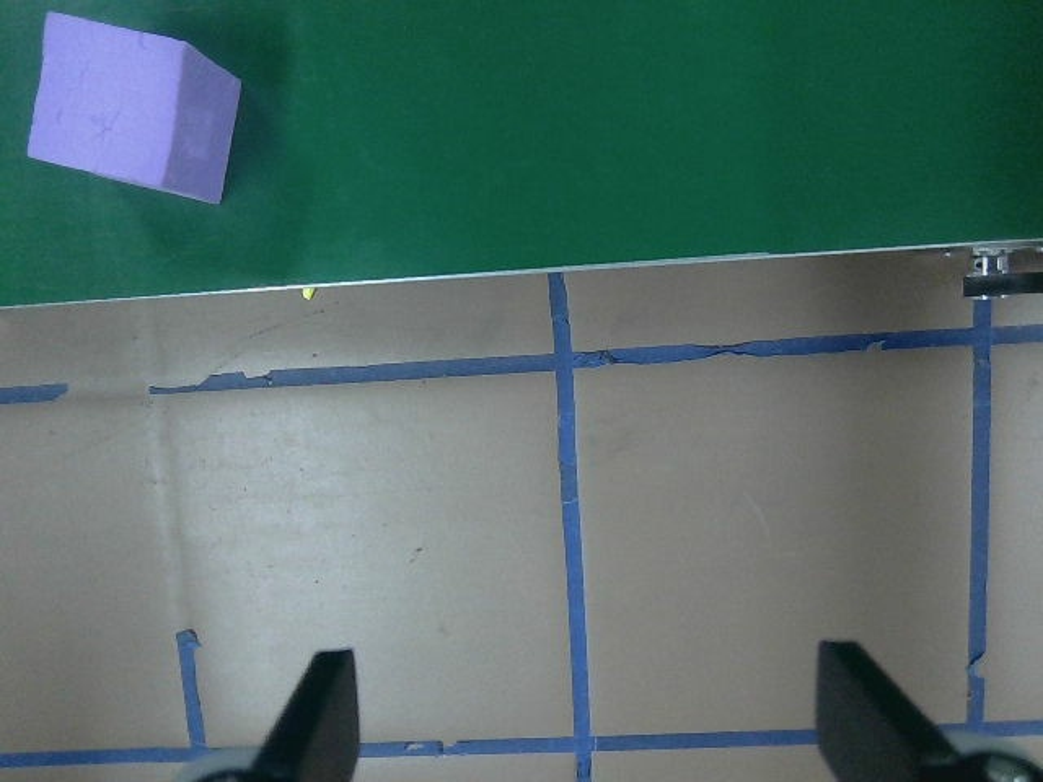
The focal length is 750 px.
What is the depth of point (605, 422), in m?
0.449
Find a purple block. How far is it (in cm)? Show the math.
Pixel: (136, 109)
Opposite edges: (117, 180), (149, 33)
Apparent size = √((149 − 117)² + (180 − 33)²) = 150 px
True size ≈ 6.3 cm
Distance from the camera = focal length × true size ÷ apparent size = 750 × 6.3 ÷ 150 = 31.5 cm
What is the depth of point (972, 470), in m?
0.442
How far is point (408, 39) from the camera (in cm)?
35.5
